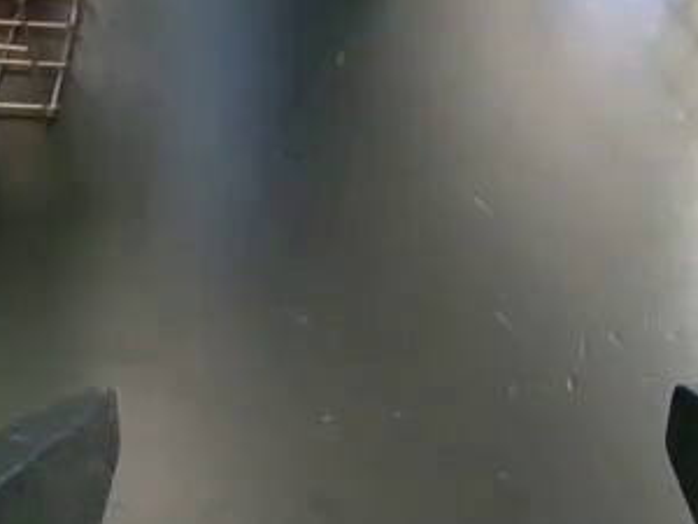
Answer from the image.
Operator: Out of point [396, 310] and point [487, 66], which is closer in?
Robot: point [396, 310]
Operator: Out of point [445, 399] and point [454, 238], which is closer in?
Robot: point [445, 399]
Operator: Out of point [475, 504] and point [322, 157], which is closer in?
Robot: point [475, 504]
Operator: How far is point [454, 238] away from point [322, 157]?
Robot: 2.6 in
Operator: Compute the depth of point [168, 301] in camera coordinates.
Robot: 10.1 in
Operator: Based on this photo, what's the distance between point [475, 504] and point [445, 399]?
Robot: 1.4 in
